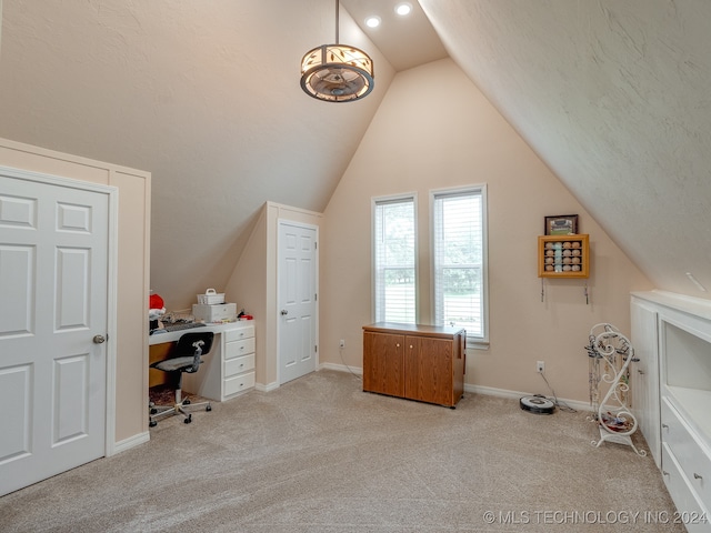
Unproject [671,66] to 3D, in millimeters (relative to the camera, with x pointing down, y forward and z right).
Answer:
(-528, 924, 831)

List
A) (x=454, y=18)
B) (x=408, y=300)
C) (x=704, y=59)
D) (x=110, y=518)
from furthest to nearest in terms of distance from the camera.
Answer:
(x=408, y=300)
(x=454, y=18)
(x=110, y=518)
(x=704, y=59)

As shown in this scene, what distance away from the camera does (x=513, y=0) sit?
57.6 inches

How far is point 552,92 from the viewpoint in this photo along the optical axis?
1.86 m

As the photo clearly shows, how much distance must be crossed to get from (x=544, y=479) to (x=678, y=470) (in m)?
0.75

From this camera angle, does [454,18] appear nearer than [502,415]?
Yes

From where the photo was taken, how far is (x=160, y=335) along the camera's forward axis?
344 cm

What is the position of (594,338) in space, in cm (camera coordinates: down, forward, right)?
(64, 315, 215)

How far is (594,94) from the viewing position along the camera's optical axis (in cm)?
144

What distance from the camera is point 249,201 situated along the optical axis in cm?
399

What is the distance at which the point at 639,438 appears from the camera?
292 cm

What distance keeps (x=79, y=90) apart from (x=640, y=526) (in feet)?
14.1

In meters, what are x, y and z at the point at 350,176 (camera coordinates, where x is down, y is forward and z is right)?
(-1.26, 4.90, -0.07)

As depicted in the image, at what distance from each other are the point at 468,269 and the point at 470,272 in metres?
0.05

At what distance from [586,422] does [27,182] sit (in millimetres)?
4823

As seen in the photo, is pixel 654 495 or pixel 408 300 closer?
pixel 654 495

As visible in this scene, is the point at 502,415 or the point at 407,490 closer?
the point at 407,490

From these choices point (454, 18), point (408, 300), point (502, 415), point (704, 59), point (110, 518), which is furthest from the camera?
point (408, 300)

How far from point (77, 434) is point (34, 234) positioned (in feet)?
4.77

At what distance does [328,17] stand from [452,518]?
3992 millimetres

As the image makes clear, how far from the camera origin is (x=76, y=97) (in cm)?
234

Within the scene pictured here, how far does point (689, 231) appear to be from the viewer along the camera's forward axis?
1.63 meters

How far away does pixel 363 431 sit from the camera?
3133 mm
